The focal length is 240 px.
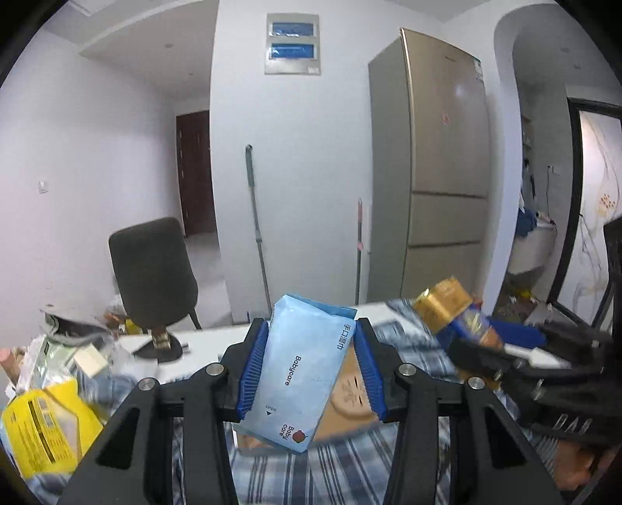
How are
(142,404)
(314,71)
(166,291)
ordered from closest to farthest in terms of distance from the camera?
1. (142,404)
2. (166,291)
3. (314,71)

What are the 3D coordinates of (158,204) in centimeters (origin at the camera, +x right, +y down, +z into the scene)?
(-210.9, -79.4, 276.8)

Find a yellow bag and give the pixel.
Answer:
(43, 424)

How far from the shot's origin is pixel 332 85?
1117 millimetres

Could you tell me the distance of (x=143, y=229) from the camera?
2.619 feet

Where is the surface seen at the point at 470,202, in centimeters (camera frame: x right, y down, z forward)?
(80.2, -30.1, 97.8)

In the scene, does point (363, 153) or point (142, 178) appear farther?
point (142, 178)

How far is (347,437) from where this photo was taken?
0.818 feet

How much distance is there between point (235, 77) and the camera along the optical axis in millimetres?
1017

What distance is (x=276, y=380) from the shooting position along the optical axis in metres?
0.10

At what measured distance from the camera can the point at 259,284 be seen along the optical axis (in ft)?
4.98

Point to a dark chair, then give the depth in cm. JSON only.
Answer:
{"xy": [152, 272], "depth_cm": 88.8}

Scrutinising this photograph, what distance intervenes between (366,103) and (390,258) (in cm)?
94.8

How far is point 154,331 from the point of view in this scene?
1.334 ft

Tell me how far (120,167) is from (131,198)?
1.313 feet

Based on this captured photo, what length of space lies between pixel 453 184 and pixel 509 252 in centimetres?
86.8

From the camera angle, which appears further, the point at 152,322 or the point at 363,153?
the point at 363,153

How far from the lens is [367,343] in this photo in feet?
0.32

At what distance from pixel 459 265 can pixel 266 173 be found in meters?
1.18
